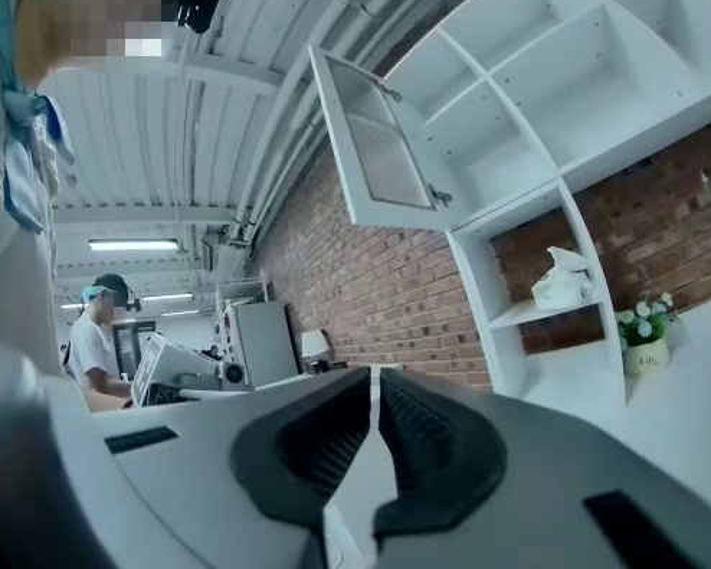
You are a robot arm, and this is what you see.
(1) Is the spot at pixel (347, 383) nearer to the camera than the spot at pixel (431, 209), or the other way round?
Solution: The spot at pixel (347, 383)
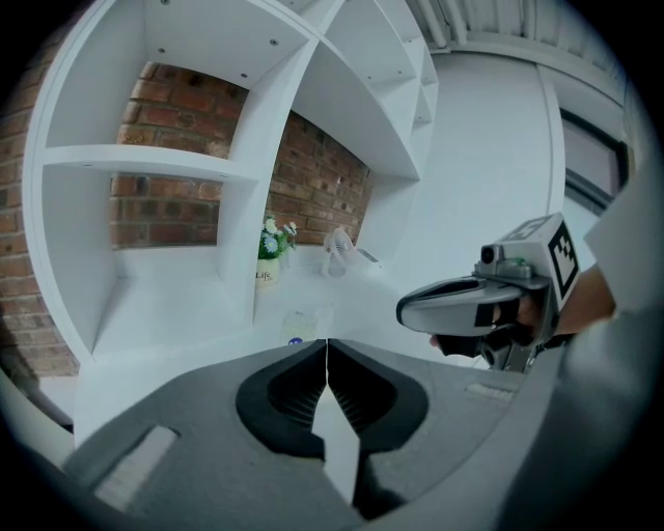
(2) Is the spot at pixel (391, 206) nearer to the camera than the spot at pixel (375, 289), or the other way round?
Solution: The spot at pixel (375, 289)
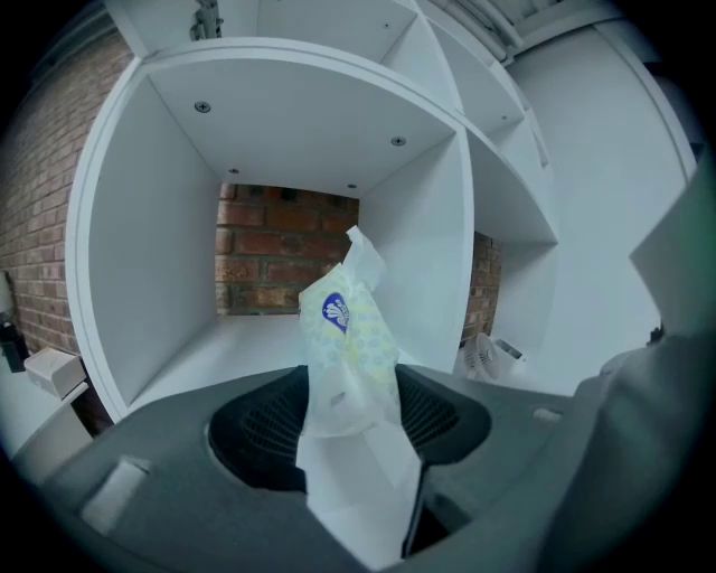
(3) Is the spot at pixel (338, 256) nearer to the camera than the spot at pixel (262, 153), or the other way round?
Solution: The spot at pixel (262, 153)
